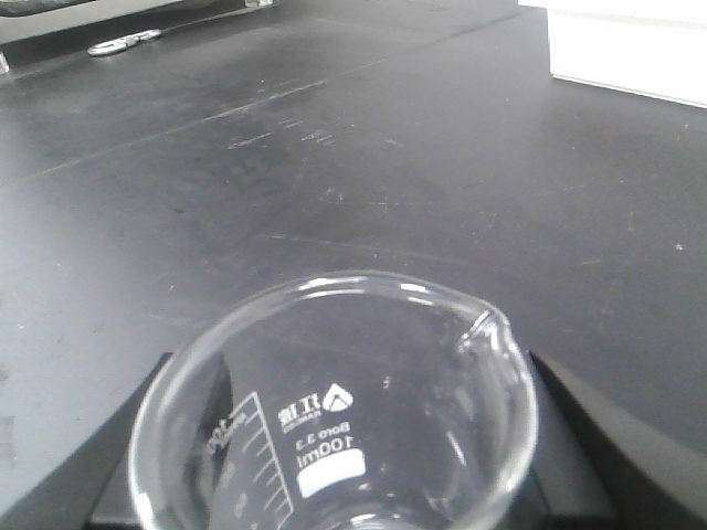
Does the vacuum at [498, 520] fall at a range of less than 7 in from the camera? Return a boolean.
I can't see the vacuum here.

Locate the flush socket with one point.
The camera can't see the flush socket from here.

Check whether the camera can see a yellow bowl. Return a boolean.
False

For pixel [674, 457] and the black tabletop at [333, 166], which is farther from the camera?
The black tabletop at [333, 166].

